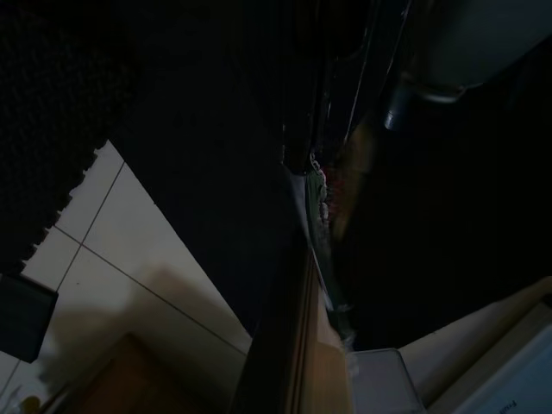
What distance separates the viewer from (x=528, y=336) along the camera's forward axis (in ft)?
2.133

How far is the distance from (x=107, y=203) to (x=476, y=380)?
2.818 ft

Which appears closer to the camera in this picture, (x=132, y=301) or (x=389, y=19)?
(x=389, y=19)

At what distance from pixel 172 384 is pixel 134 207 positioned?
0.404m

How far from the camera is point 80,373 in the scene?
875 mm

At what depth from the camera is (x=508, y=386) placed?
2.089 ft

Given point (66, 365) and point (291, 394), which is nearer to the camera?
point (291, 394)

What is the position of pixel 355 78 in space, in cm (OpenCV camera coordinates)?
(1.5, -2.6, 6.7)

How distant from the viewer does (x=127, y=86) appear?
64.7 centimetres

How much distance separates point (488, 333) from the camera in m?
0.712

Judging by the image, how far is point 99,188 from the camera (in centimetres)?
74.1

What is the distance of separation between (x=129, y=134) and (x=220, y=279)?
0.361m

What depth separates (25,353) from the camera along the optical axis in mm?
868

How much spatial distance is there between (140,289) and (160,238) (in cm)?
14.6

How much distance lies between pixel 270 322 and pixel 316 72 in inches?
14.44

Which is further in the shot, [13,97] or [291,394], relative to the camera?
[13,97]

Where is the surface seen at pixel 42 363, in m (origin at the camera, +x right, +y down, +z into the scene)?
(-0.612, 0.392, 0.887)

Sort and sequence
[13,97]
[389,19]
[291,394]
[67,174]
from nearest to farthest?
[389,19]
[291,394]
[13,97]
[67,174]

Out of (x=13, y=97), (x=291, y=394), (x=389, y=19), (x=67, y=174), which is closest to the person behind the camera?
(x=389, y=19)

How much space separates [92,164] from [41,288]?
358 mm

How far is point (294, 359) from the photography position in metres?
0.313

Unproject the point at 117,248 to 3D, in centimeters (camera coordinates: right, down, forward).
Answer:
(-36.5, 8.2, 78.3)

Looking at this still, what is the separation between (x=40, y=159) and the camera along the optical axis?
0.643 m
